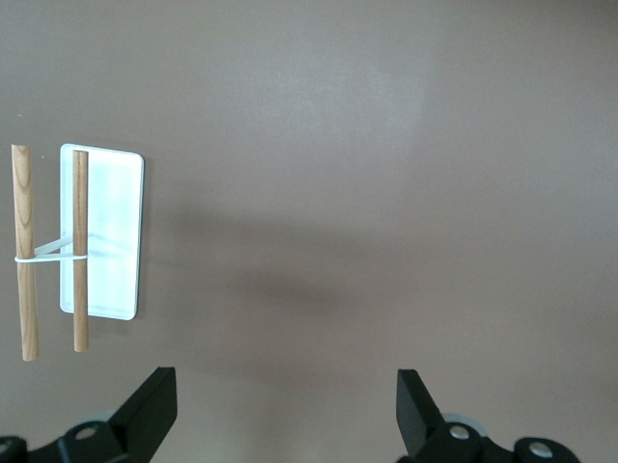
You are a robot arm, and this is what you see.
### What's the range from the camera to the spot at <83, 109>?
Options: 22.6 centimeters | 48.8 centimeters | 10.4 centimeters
48.8 centimeters

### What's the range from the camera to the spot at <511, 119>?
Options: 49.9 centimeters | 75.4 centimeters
49.9 centimeters

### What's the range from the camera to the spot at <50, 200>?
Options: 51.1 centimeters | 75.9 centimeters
51.1 centimeters

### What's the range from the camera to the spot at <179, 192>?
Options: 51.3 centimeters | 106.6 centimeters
51.3 centimeters

